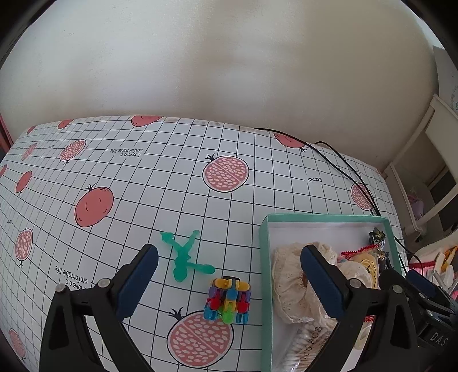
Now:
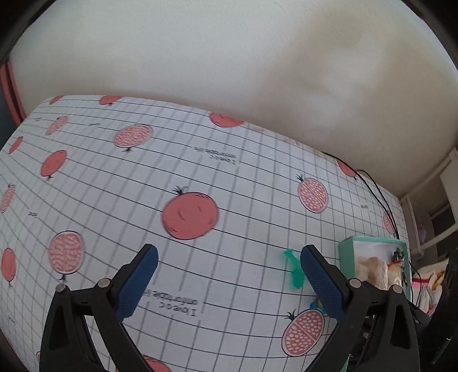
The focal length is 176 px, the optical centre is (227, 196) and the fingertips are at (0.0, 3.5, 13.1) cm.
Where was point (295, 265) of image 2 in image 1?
[177, 253]
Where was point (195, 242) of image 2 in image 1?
[91, 229]
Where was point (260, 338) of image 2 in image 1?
[140, 331]
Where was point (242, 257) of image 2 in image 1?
[125, 242]
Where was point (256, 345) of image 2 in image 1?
[136, 338]
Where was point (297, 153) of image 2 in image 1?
[214, 133]
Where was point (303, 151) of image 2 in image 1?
[223, 130]
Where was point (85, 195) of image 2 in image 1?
[37, 201]
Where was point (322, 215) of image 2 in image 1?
[234, 193]
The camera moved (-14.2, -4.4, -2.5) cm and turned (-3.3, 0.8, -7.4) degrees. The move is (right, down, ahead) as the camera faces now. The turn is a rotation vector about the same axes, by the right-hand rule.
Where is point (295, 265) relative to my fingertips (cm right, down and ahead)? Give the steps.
Same point in image 1: (177, 253)
Lens distortion: too large to triangulate
Depth ≈ 20.2 cm
Right of the camera ≈ 8.7 cm
Down from the camera ≈ 8.9 cm
From the fingertips = (right, down, depth) - fingertips = (8.7, 8.9, 20.2) - (0.0, 3.5, 13.1) = (8.7, 5.4, 7.1) cm
Is that point where the fingertips would close? no
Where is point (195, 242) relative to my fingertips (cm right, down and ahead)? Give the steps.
Same point in image 1: (91, 229)
Lens distortion: too large to triangulate
Depth ≈ 19.5 cm
Right of the camera ≈ -3.7 cm
Down from the camera ≈ 5.2 cm
From the fingertips = (right, down, depth) - fingertips = (-3.7, 5.2, 19.5) - (0.0, 3.5, 13.1) = (-3.7, 1.7, 6.4) cm
Is that point where the fingertips would close? no
